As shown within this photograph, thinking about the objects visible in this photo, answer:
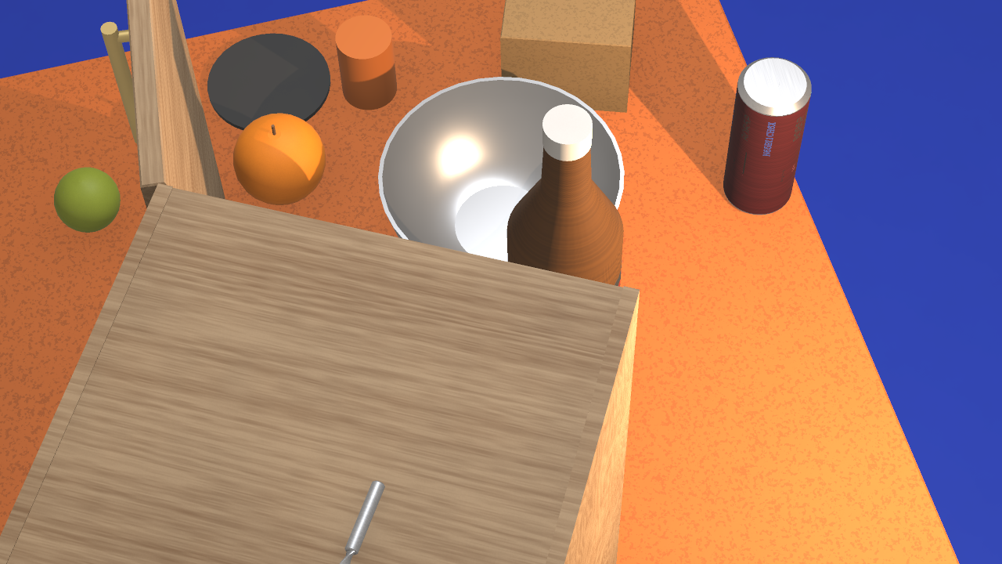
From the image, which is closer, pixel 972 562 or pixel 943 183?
pixel 972 562

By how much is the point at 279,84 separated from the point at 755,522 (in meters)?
0.53

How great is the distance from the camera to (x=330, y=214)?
1467 millimetres

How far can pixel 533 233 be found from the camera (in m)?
1.20

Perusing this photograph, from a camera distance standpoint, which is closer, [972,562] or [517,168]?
[517,168]

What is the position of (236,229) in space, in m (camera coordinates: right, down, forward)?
(-0.140, -0.028, 1.002)

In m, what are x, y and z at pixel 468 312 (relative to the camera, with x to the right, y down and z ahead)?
(-0.017, 0.015, 0.972)

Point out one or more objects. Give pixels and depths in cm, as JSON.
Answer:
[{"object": "coaster", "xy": [268, 79], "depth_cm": 153.3}, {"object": "box", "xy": [571, 47], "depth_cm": 145.1}]

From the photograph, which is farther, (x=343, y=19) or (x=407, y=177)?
(x=343, y=19)

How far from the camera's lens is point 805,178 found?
8.248ft

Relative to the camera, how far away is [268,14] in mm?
2680

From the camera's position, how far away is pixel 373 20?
1.49m

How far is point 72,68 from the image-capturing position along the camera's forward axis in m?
1.55

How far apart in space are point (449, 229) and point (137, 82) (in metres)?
0.43

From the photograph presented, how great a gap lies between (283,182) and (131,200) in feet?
0.44

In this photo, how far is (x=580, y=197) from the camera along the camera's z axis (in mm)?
1177

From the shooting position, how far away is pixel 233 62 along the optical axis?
1.54 metres

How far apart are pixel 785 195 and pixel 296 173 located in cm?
37.2
